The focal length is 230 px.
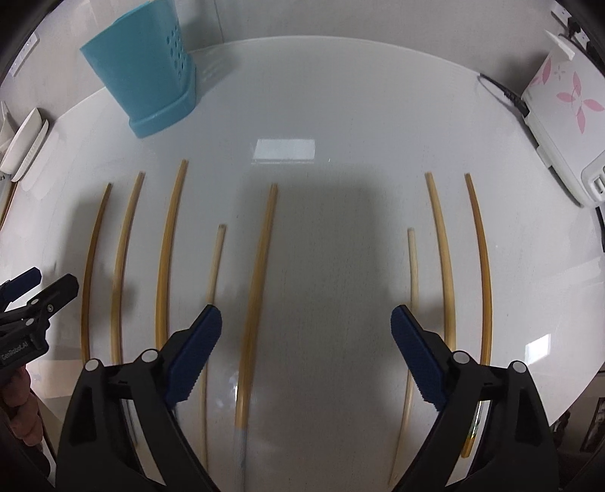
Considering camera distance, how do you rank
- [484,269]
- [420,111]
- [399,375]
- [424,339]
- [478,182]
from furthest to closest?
[420,111] > [478,182] > [484,269] > [399,375] > [424,339]

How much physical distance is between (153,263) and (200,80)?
22.0cm

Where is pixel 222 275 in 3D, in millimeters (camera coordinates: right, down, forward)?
(-53, 17, 136)

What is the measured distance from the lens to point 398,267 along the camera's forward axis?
13.9cm

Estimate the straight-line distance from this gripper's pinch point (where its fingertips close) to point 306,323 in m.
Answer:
0.007

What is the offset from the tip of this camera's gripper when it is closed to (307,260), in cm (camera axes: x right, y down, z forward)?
(-0.2, -2.9, 1.0)

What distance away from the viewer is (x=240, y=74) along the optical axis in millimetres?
202

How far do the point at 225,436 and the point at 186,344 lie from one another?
8.8 centimetres

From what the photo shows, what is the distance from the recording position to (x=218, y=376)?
11.7 cm

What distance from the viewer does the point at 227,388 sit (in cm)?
11.5

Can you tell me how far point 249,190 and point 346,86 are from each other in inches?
6.01

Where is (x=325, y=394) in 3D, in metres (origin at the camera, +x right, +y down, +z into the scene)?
(0.010, 0.085, 0.115)

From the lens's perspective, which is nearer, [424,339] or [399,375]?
[424,339]

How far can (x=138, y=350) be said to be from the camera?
118 mm

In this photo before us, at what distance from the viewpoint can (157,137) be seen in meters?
0.174

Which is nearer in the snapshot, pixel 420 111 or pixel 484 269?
pixel 484 269

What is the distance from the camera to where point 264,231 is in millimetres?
144

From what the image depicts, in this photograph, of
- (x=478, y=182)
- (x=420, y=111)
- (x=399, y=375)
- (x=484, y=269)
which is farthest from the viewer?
(x=420, y=111)

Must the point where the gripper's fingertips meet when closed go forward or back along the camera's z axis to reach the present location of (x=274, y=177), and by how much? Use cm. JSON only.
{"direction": "forward", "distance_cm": 2.8}

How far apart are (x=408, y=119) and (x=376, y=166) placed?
7.7cm

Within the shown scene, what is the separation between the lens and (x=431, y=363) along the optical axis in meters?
0.067

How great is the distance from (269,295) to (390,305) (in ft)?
0.236

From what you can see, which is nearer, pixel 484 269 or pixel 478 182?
pixel 484 269

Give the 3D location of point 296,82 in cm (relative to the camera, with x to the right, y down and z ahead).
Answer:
(-1.2, -16.7, 19.4)

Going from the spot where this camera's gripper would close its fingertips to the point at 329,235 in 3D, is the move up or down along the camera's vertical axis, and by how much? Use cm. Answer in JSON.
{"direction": "up", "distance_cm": 4.4}

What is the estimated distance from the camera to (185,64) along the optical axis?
0.166 metres

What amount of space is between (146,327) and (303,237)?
0.124 metres
